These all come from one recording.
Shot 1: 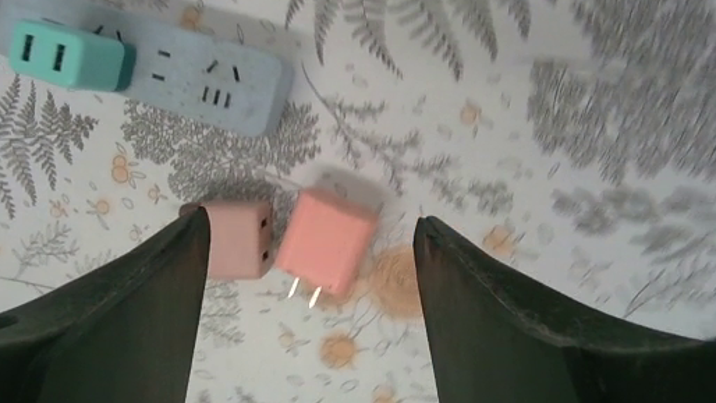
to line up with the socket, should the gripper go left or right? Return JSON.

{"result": "left"}

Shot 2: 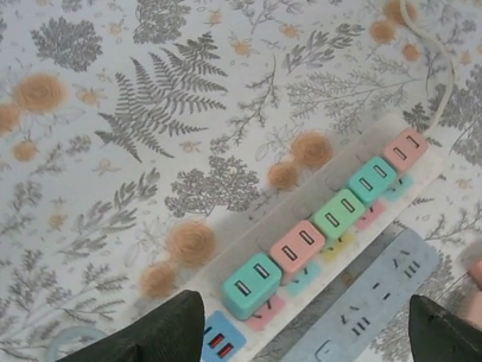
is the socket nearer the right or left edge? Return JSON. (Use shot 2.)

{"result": "right"}

